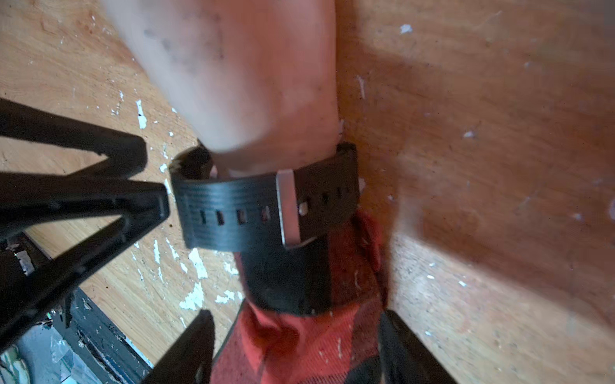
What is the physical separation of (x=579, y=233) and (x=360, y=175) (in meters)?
0.08

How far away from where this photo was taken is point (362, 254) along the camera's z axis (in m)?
0.13

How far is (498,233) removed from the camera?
0.11 m

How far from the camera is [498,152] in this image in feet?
0.34

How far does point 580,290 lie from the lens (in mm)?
105

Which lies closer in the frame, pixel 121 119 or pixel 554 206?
pixel 554 206

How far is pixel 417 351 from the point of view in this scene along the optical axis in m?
0.08

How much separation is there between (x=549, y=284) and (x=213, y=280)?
0.19 metres

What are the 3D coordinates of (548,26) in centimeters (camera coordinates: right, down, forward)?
(8.2, -5.3, 8.9)

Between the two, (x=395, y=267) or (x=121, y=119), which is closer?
(x=395, y=267)

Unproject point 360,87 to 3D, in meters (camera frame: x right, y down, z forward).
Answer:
(0.024, -0.045, 0.119)

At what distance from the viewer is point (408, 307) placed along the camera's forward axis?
0.443 ft

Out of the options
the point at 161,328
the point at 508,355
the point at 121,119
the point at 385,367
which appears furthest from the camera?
the point at 161,328

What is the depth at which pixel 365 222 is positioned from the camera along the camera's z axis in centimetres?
12.8

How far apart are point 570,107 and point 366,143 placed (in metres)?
0.07

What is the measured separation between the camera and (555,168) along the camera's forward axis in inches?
3.87

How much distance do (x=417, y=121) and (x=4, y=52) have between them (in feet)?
1.35
